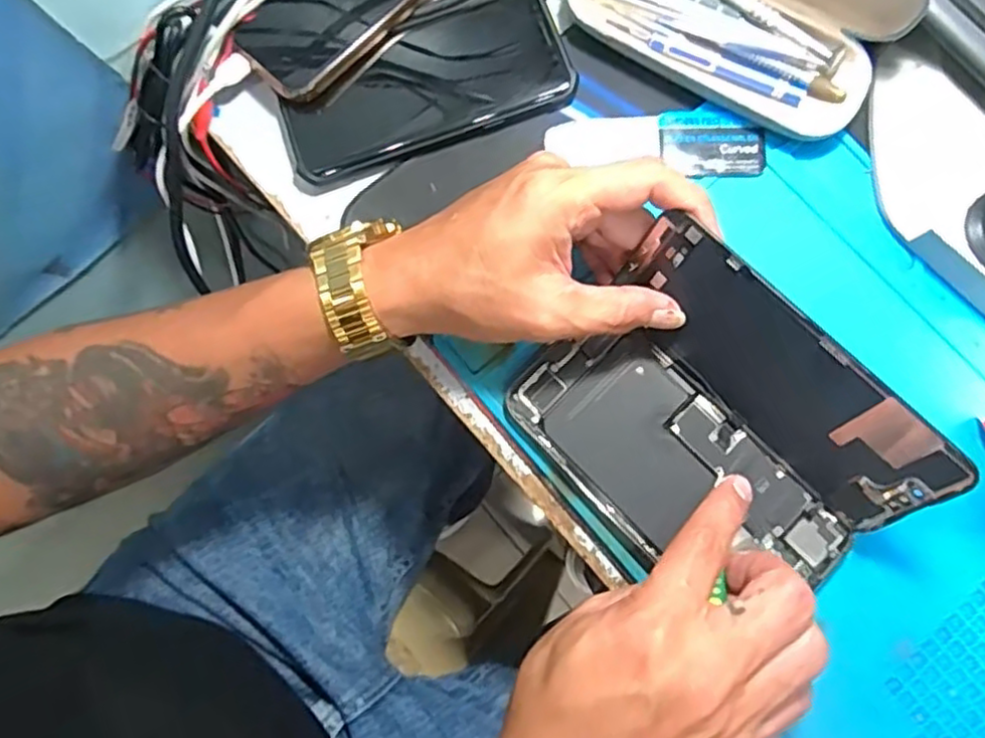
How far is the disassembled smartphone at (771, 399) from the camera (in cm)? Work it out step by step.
Opposite edges: (658, 217), (971, 491)
Actual size parallel to the image plane: about 17.9 cm
Size in pixels = sqrt((971 - 658)^2 + (491 - 217)^2) = 416 px
Focal length: about 700 px
Distance = focal length * actual size / size in pixels = 700 * 17.9 / 416 = 30.1 cm
